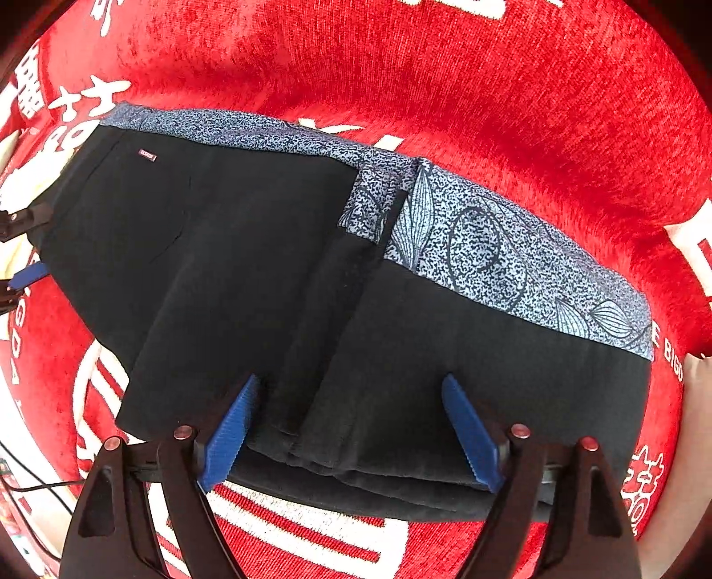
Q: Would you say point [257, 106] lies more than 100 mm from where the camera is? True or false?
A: true
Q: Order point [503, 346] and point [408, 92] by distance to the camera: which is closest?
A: point [503, 346]
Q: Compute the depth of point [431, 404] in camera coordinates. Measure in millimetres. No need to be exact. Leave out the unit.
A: 104
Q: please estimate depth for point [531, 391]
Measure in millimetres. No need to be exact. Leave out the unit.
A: 103
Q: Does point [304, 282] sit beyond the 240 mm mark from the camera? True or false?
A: false
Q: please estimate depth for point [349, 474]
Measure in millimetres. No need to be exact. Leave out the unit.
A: 101
